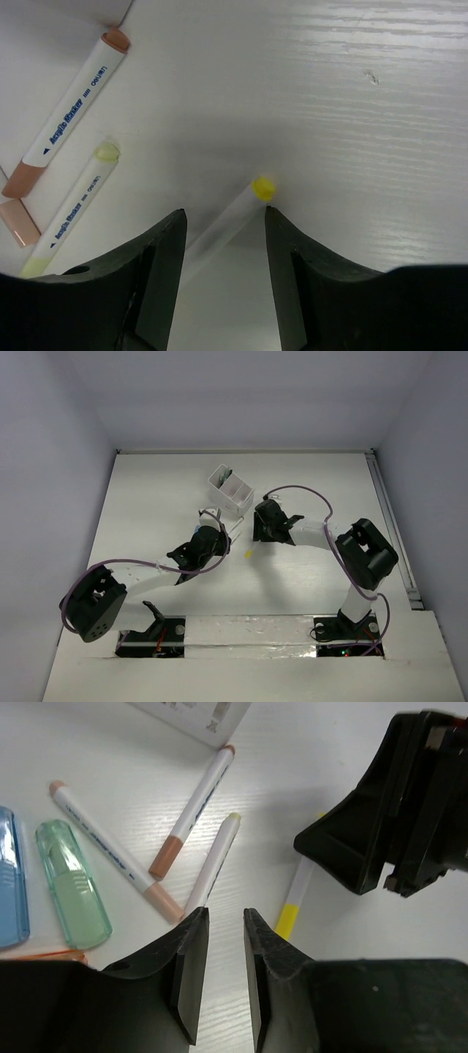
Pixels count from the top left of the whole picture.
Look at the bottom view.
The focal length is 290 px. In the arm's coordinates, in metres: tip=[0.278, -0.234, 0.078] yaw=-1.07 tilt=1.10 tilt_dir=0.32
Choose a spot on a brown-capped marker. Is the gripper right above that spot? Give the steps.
Brown-capped marker: at (194, 811)
Spot straight below the gripper: (196, 919)
Error right in the picture ~ -0.006 m
Error up in the picture ~ 0.080 m
Picture right, in the arm's axes = (cos(yaw), sin(yaw)) = (cos(-1.07), sin(-1.07)) = (0.480, -0.877)
Picture up, in the arm's axes = (-sin(yaw), cos(yaw)) = (0.877, 0.480)
Move = error right * picture right + error up * picture up = -0.006 * (0.480, -0.877) + 0.080 * (0.877, 0.480) = (0.067, 0.044) m
New position = tip + move = (0.278, -0.234) + (0.067, 0.044) = (0.345, -0.190) m
Distance to move = sqrt(0.067**2 + 0.044**2) = 0.080 m
Lined up (within 0.02 m)? 0.080 >= 0.02, so no
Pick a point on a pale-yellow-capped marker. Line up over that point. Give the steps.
Pale-yellow-capped marker: at (213, 863)
Spot straight below the gripper: (196, 919)
Error right in the picture ~ 0.011 m
Error up in the picture ~ 0.042 m
Picture right, in the arm's axes = (cos(yaw), sin(yaw)) = (cos(-1.07), sin(-1.07)) = (0.480, -0.877)
Picture up, in the arm's axes = (-sin(yaw), cos(yaw)) = (0.877, 0.480)
Move = error right * picture right + error up * picture up = 0.011 * (0.480, -0.877) + 0.042 * (0.877, 0.480) = (0.042, 0.011) m
New position = tip + move = (0.278, -0.234) + (0.042, 0.011) = (0.320, -0.223) m
Distance to move = sqrt(0.042**2 + 0.011**2) = 0.043 m
Lined up already (within 0.02 m)? 0.043 >= 0.02, so no
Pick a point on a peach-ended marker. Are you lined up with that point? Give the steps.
Peach-ended marker: at (110, 848)
Spot straight below the gripper: (196, 919)
Error right in the picture ~ -0.062 m
Error up in the picture ~ 0.047 m
Picture right, in the arm's axes = (cos(yaw), sin(yaw)) = (cos(-1.07), sin(-1.07)) = (0.480, -0.877)
Picture up, in the arm's axes = (-sin(yaw), cos(yaw)) = (0.877, 0.480)
Move = error right * picture right + error up * picture up = -0.062 * (0.480, -0.877) + 0.047 * (0.877, 0.480) = (0.011, 0.077) m
New position = tip + move = (0.278, -0.234) + (0.011, 0.077) = (0.289, -0.157) m
Distance to move = sqrt(0.011**2 + 0.077**2) = 0.078 m
Lined up (within 0.02 m)? 0.078 >= 0.02, so no
